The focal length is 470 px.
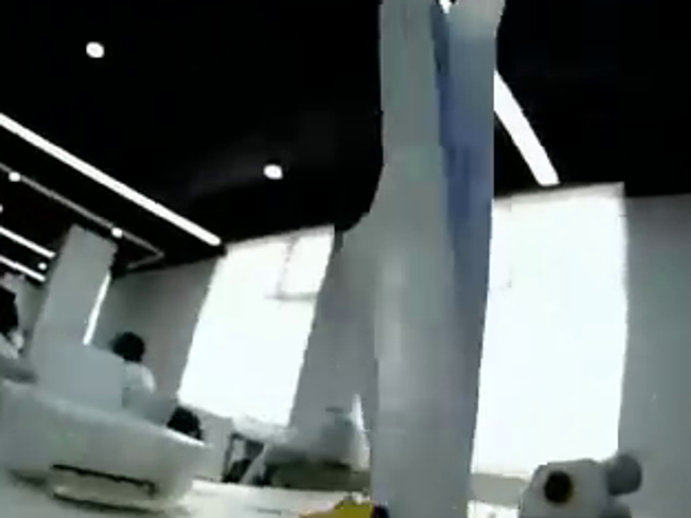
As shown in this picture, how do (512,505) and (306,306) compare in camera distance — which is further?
(306,306)

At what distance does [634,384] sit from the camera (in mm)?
2086

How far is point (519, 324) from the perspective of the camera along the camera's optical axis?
271.5 centimetres

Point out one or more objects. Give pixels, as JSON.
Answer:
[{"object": "papers", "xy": [424, 333]}]

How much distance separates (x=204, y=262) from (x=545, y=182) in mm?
4025

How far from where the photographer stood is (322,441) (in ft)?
8.351

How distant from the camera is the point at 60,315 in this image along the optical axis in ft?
16.274

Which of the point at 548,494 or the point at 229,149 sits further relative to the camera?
the point at 229,149

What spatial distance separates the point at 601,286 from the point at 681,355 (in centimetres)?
65.9

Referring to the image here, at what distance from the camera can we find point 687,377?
1.896 metres

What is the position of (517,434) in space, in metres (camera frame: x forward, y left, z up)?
(2.400, -0.973, -0.997)

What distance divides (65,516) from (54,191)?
207.17 inches

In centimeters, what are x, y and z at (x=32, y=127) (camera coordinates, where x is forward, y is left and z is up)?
(325.6, 271.0, 117.2)

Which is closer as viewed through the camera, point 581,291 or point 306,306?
point 581,291

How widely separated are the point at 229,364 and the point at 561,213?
315.0 centimetres

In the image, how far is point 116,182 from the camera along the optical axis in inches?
151.21

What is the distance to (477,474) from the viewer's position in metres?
2.398

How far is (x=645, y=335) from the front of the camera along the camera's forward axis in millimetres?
2162
